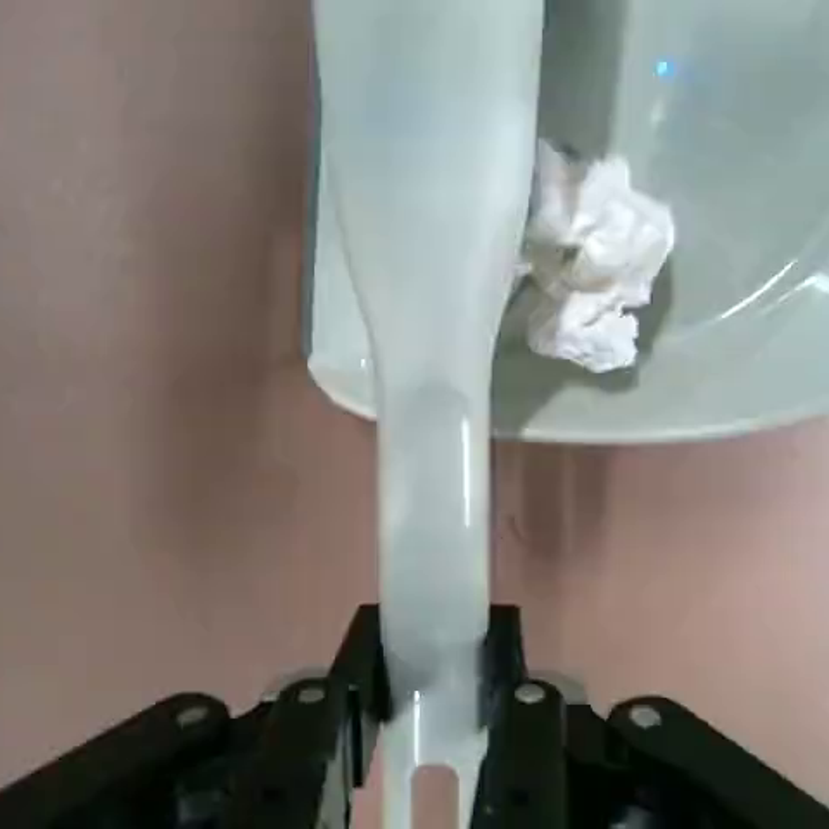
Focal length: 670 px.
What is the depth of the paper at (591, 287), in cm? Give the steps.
Physical size ≈ 5.3 cm
Edge pixels: (580, 367), (611, 156)
Size in pixels = √((611 − 580)² + (367 − 156)²) = 213 px
Depth = focal length × physical size ÷ size in pixels = 670 × 5.3 ÷ 213 = 16.7 cm
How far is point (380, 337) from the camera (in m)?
0.128
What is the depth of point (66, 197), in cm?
17.4
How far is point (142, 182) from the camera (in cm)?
17.5
